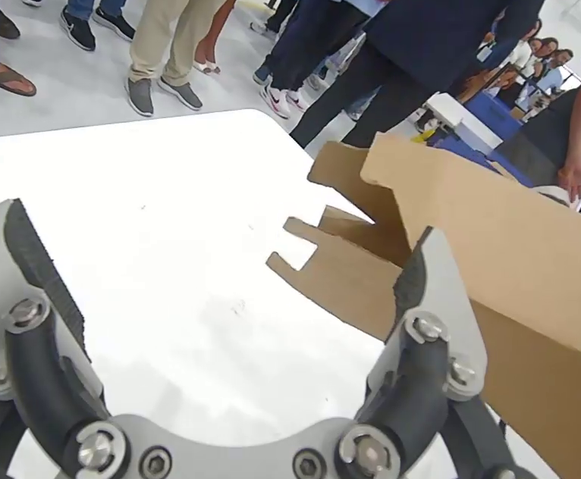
**If I'm looking through this camera, how far away is the point at column 86, row 223?**
I'd estimate 367 millimetres.

**Which is farther away in this picture, the point at column 493, row 245 or the point at column 554, row 126?**
The point at column 554, row 126 is further away.

**Looking at this photo, what's the depth of the point at column 212, row 153?**
Around 579 millimetres.

**Need depth of the point at column 415, row 32 from the camera.**
Maybe 1422 millimetres.

